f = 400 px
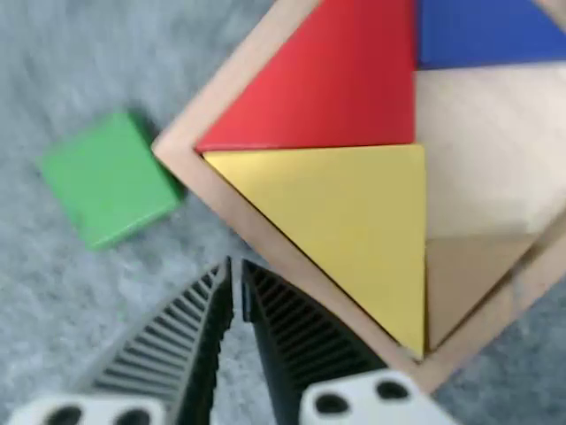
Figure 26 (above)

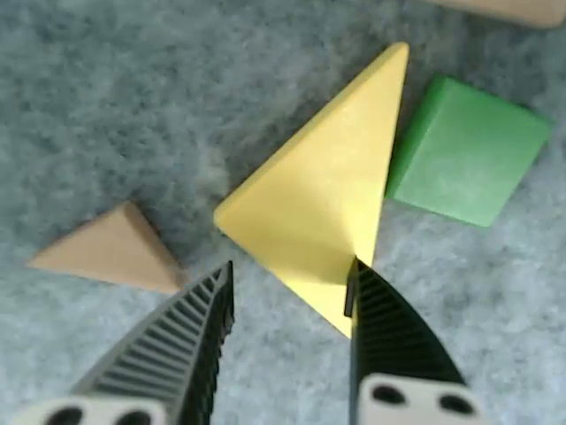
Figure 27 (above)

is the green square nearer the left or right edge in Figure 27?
Right.
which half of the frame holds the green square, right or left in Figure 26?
Left.
